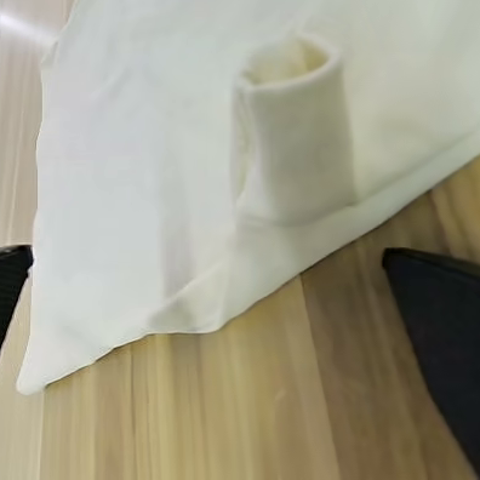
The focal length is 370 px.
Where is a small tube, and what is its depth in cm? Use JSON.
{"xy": [293, 133], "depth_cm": 8.5}
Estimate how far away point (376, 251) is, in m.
0.096
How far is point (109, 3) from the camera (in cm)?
25.5
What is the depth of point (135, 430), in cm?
15.6
